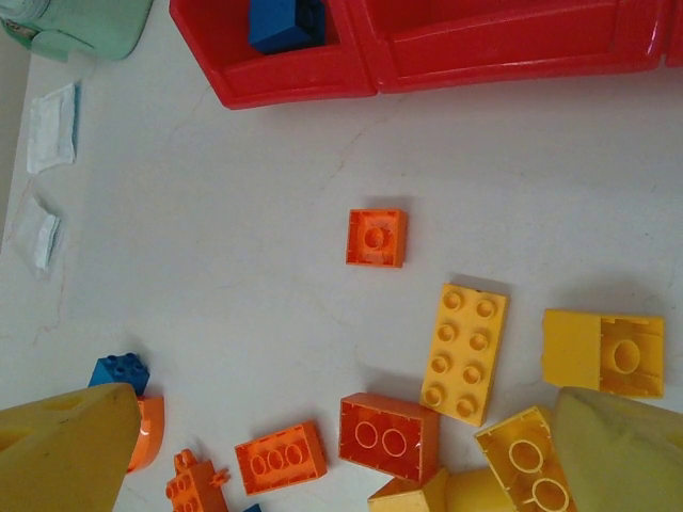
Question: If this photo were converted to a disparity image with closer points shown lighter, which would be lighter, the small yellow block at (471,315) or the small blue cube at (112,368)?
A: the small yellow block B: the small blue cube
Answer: A

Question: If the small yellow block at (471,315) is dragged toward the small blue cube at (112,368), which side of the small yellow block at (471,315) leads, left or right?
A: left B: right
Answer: A

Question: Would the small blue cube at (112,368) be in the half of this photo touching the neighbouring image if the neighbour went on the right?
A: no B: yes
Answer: A

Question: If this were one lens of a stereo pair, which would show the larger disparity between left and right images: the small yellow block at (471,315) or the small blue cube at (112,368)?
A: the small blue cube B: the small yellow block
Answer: B

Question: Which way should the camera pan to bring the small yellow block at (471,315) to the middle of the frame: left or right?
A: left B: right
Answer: B

